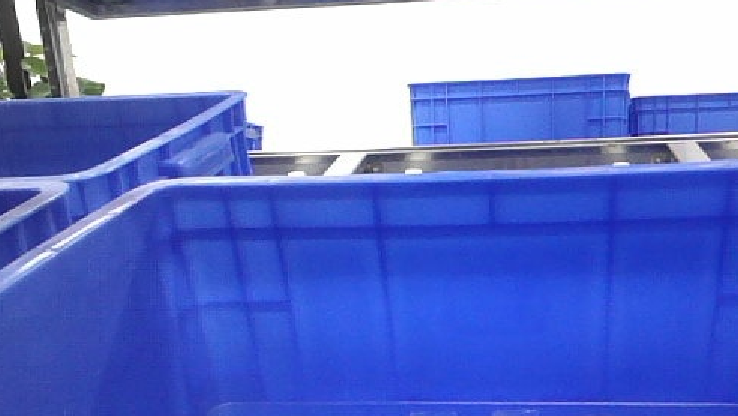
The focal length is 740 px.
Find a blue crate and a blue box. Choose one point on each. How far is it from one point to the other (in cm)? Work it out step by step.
Blue crate: pixel (585, 105), depth ~ 143.6 cm
Blue box: pixel (35, 138), depth ~ 80.2 cm
Gap across the image ~ 74.5 cm
Depth gap = 143.6 - 80.2 = 63.4 cm
Straight-line distance = sqrt(gap across the image**2 + depth gap**2) = sqrt(74.5**2 + 63.4**2) = 97.8 cm
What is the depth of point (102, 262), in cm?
39.4
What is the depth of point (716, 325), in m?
0.458
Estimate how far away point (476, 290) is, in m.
0.462
